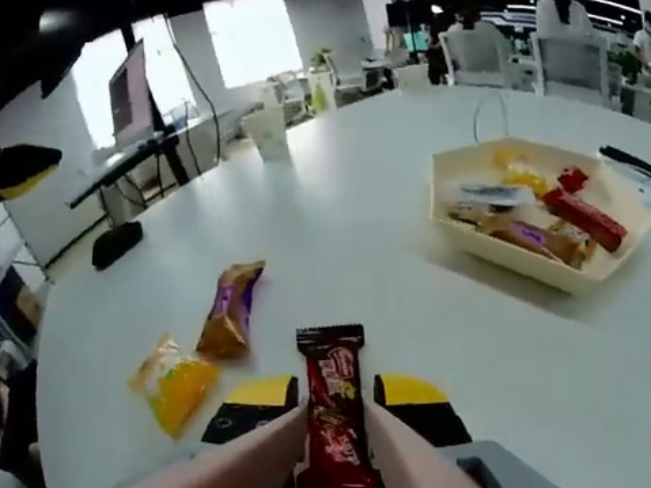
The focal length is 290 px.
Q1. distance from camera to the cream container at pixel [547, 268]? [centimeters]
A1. about 12.7 centimeters

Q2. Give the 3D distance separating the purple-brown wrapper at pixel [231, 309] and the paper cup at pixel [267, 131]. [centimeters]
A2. about 36.1 centimeters

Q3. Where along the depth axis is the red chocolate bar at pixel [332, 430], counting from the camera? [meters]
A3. about 0.105 meters

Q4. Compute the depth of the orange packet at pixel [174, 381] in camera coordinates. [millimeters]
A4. about 138 millimeters

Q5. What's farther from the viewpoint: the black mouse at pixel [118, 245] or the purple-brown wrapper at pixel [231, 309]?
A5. the black mouse

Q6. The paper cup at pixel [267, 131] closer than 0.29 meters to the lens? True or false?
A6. false

